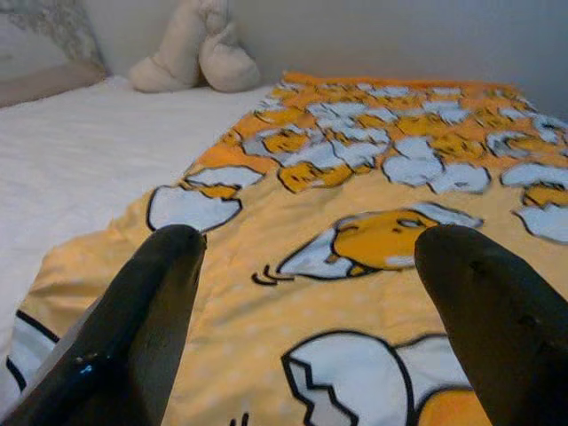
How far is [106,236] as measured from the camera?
1.442 ft

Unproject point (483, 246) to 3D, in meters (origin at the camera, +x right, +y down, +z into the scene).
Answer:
(0.046, 0.008, 0.082)

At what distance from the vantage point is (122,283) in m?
0.07

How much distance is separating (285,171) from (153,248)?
539 mm

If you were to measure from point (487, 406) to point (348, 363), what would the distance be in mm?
241

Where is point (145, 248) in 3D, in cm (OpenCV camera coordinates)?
(-3.2, 0.9, 8.5)

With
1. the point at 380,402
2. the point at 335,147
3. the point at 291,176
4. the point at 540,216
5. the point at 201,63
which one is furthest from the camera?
the point at 201,63

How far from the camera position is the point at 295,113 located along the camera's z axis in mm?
939

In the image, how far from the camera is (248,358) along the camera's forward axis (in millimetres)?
305

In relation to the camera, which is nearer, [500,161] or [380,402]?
[380,402]

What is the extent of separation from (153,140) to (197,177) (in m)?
0.27

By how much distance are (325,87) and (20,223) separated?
3.107 feet

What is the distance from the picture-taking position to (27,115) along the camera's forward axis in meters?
1.01

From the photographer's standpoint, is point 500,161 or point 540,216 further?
point 500,161

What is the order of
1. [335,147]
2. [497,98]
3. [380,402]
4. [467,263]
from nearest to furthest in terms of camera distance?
1. [467,263]
2. [380,402]
3. [335,147]
4. [497,98]

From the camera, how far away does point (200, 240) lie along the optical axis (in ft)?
0.34

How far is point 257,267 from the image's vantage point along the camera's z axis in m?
0.40

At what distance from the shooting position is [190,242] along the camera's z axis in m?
0.09

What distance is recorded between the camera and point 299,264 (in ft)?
1.32

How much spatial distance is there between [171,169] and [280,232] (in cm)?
31.3

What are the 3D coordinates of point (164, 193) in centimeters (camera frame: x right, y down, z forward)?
(-17.2, -2.4, 52.6)

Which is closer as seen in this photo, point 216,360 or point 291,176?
point 216,360

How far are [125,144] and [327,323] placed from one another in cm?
66.0
